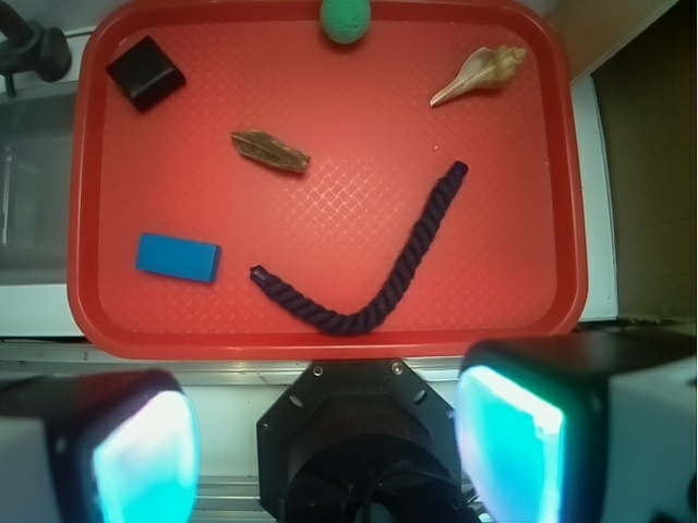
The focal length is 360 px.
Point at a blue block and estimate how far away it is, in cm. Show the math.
Position in the image: (178, 256)
Edges: (138, 251), (217, 265)
Apparent size = sqrt((217 - 138)**2 + (265 - 251)**2) = 80 px
True size ~ 6.5 cm
Depth = focal length * true size / apparent size = 360 * 6.5 / 80 = 29.2 cm
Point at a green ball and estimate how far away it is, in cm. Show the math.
Position in the image: (345, 19)
Edges: (321, 22), (370, 22)
Apparent size = 370 - 321 = 49 px
True size ~ 4.1 cm
Depth = focal length * true size / apparent size = 360 * 4.1 / 49 = 30.1 cm
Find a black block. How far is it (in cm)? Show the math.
Position in the image: (146, 73)
Edges: (127, 51), (164, 97)
Apparent size = sqrt((164 - 127)**2 + (97 - 51)**2) = 59 px
True size ~ 5.0 cm
Depth = focal length * true size / apparent size = 360 * 5.0 / 59 = 30.5 cm
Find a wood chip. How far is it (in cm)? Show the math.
Position in the image: (271, 153)
Edges: (232, 135), (307, 166)
Apparent size = sqrt((307 - 232)**2 + (166 - 135)**2) = 81 px
True size ~ 6.8 cm
Depth = focal length * true size / apparent size = 360 * 6.8 / 81 = 30.2 cm
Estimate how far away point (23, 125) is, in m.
0.302
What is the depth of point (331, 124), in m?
0.309
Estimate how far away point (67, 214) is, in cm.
29.9
